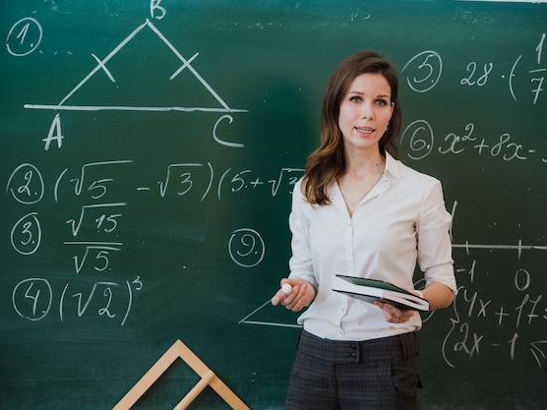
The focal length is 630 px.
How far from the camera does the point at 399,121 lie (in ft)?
5.71

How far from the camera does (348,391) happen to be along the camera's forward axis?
1.53m

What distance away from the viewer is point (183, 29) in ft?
7.74

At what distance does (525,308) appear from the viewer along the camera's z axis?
240 centimetres

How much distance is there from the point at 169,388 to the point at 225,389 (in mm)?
214

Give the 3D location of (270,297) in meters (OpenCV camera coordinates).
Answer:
(-0.01, 0.35, 2.40)

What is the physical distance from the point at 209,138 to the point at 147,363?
0.88m

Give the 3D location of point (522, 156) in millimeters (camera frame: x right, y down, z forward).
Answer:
(964, -186, 2411)

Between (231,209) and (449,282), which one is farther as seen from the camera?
(231,209)

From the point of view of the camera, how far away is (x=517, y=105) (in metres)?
2.41

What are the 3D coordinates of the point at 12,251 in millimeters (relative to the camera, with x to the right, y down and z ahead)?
(-971, 172, 2335)

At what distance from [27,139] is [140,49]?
534mm

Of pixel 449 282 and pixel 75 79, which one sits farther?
pixel 75 79

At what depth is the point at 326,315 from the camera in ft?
5.32

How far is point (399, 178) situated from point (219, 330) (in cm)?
106

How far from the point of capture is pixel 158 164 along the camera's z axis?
7.75ft

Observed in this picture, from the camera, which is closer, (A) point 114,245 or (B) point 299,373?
(B) point 299,373

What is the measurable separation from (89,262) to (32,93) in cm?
66

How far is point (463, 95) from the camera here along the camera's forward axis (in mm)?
2403

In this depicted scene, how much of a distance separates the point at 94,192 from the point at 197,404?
2.93ft

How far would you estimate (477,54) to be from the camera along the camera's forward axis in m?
2.40
